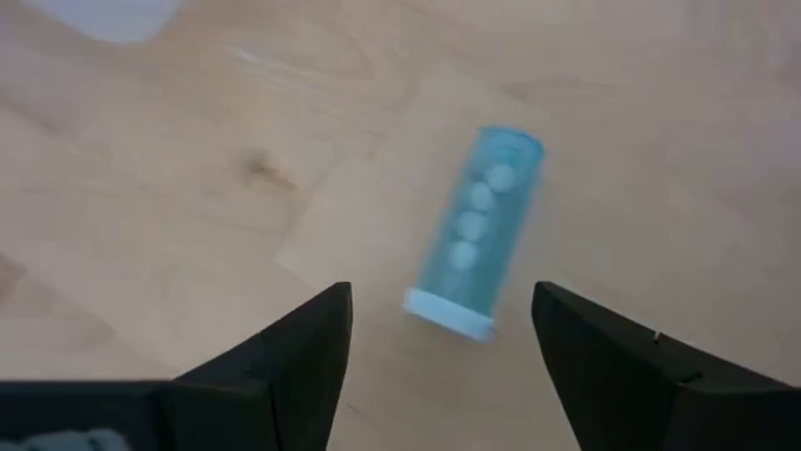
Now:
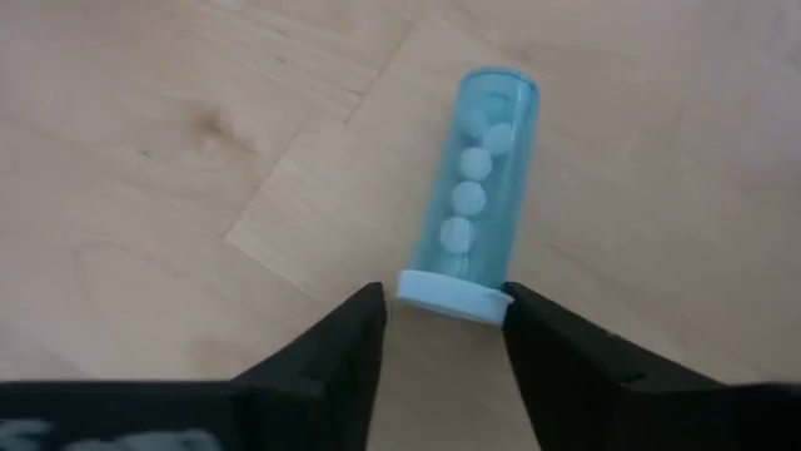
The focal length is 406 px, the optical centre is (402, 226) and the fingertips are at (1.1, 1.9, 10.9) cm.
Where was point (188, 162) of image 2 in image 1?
[240, 197]
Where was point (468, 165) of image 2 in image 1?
[474, 198]
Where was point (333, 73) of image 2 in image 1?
[357, 118]
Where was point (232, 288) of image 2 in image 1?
[281, 299]
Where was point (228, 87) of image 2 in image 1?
[270, 134]
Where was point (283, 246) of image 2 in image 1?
[320, 264]
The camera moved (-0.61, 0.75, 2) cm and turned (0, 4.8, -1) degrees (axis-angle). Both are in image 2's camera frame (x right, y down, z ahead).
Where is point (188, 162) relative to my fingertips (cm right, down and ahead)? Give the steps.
Match in image 1: (240, 197)
Lens distortion: small
Without the rotation = (240, 197) rotated by (0, -4.8, 1) degrees = (200, 193)
Disparity in y = 193 - 162 = 31 px
Pixels from centre = 193 - 226 = -33 px
Depth = (focal length × move down - pixels from centre × move ahead) / disparity = (406 × 0.75 - (-33) × 2) / 31 = (304.5 - (-66)) / 31 = 370.5 / 31 = 12.0 cm
Right of the camera = (x - centre x) × depth / focal length = (188 - 402) × 12.0 / 406 = -6.3 cm
Down from the camera = (y - centre y) × depth / focal length = (162 - 226) × 12.0 / 406 = -1.9 cm
Offset = (right, down, depth) - fingertips = (-6.3, -1.9, 12.0) - (1.1, 1.9, 10.9) = (-7.4, -3.8, 1.1) cm
Would the fingertips close on that exact spot? no
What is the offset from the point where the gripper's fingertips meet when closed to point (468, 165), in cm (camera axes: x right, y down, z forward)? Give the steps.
Match in image 1: (474, 198)
Lens distortion: small
Without the rotation = (474, 198) rotated by (0, -4.8, 1) degrees = (440, 199)
Disparity in y = 199 - 165 = 34 px
Pixels from centre = 199 - 226 = -27 px
Depth = (focal length × move down - pixels from centre × move ahead) / disparity = (406 × 0.75 - (-27) × 2) / 34 = (304.5 - (-54)) / 34 = 358.5 / 34 = 10.5 cm
Right of the camera = (x - centre x) × depth / focal length = (468 - 402) × 10.5 / 406 = 1.7 cm
Down from the camera = (y - centre y) × depth / focal length = (165 - 226) × 10.5 / 406 = -1.6 cm
Offset = (right, down, depth) - fingertips = (1.7, -1.6, 10.5) - (1.1, 1.9, 10.9) = (0.6, -3.5, -0.4) cm
Would the fingertips close on that exact spot? no
